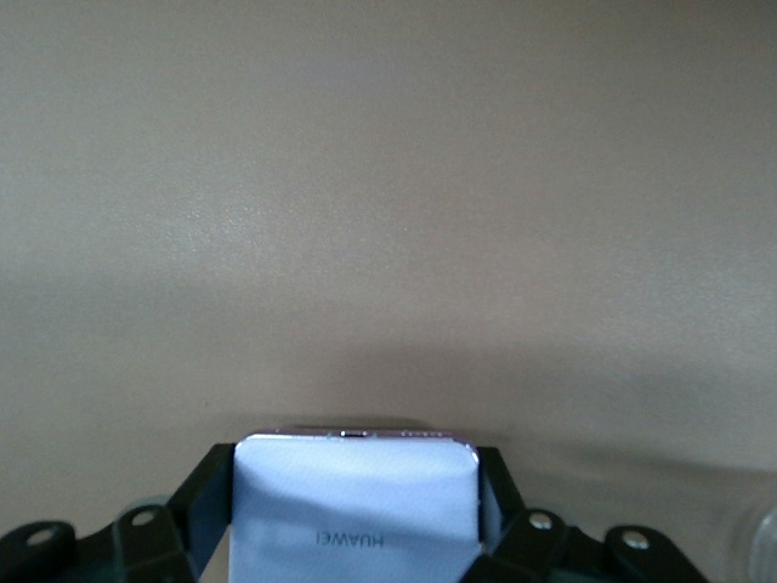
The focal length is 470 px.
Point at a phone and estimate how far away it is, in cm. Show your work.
Location: (335, 504)
Edge pixels: (233, 505), (478, 505)
Size in pixels = 478 − 233 = 245 px
Physical size ≈ 7.1 cm
Depth = focal length × physical size ÷ size in pixels = 470 × 7.1 ÷ 245 = 13.6 cm
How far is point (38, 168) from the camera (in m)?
0.174
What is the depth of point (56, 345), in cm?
17.2
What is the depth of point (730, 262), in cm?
15.9
